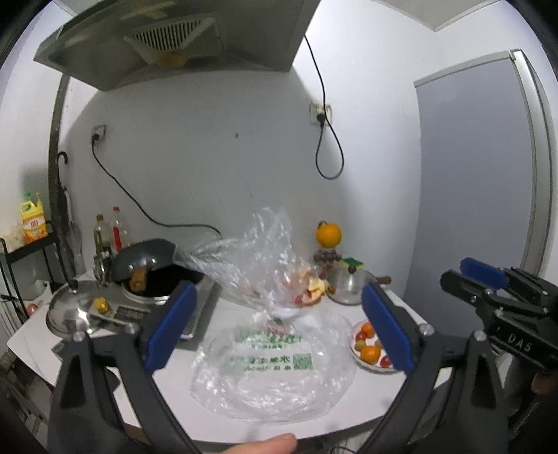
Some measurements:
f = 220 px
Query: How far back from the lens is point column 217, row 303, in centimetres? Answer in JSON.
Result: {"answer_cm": 61}
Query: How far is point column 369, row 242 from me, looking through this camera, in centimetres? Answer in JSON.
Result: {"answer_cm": 92}
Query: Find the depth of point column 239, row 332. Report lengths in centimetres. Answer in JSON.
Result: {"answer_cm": 45}
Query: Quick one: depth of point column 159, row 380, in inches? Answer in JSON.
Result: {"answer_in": 12}
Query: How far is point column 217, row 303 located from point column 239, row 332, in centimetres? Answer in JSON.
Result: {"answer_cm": 18}
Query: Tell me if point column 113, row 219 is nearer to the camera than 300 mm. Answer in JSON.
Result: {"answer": false}
